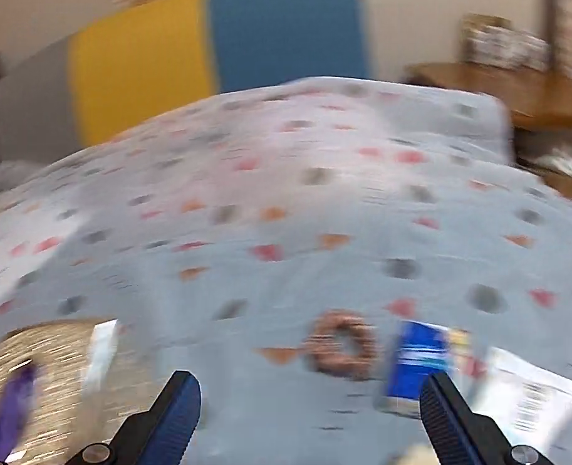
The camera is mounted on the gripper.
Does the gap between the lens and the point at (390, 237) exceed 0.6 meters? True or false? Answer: false
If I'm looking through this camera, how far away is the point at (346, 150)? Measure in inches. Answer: The camera is 20.4 inches from the point at (346, 150).
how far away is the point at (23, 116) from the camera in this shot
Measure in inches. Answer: 36.2 inches or so.
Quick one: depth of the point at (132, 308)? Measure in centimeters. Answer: About 39.8 centimeters.
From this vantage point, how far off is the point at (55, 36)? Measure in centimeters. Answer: Around 101.2 centimeters.
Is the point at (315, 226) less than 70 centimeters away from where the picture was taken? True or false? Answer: true
